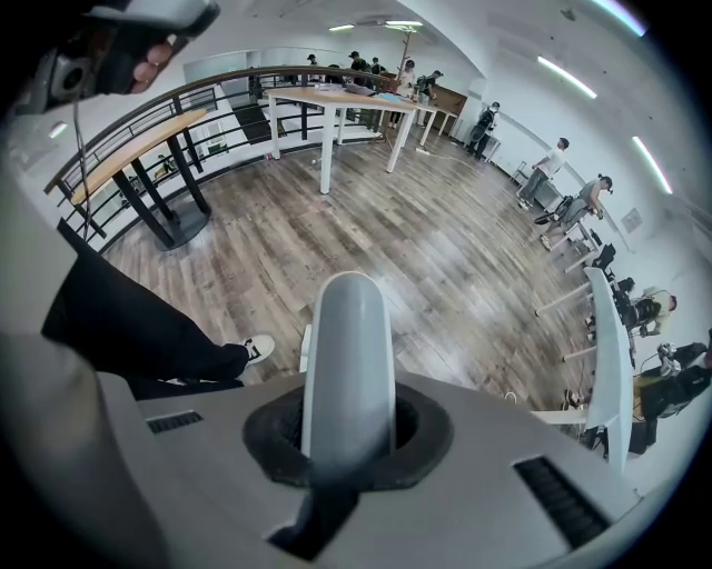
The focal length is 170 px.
Q1. Report the depth value at point [387, 210].
(A) 135.8 cm
(B) 254.5 cm
A1. A

Q2. Pick the nearer of point [287, 137] and point [206, 243].
(A) point [287, 137]
(B) point [206, 243]
A2. B

Q3. Please report the distance between the lens and point [495, 302].
(A) 69.8 cm
(B) 110.3 cm
A3. B

Q4. Compute the depth of point [292, 251] in camera coordinates.
(A) 102.5 cm
(B) 49.0 cm
A4. A

Q5. I want to know how far point [233, 283] is from the camera.
(A) 86.5 cm
(B) 42.8 cm
A5. A

